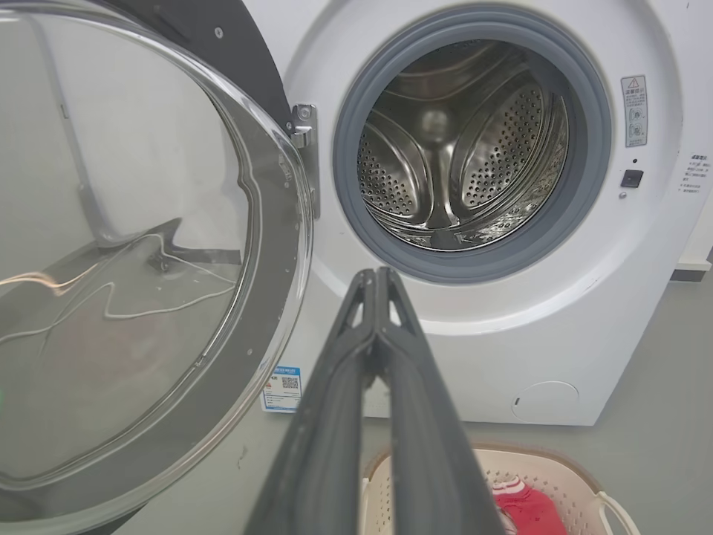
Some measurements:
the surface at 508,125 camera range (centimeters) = 75.6
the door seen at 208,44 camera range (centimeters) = 27.3
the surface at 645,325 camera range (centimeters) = 50.8
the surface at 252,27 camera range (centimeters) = 30.4
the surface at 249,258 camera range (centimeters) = 34.3
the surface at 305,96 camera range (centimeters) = 42.1
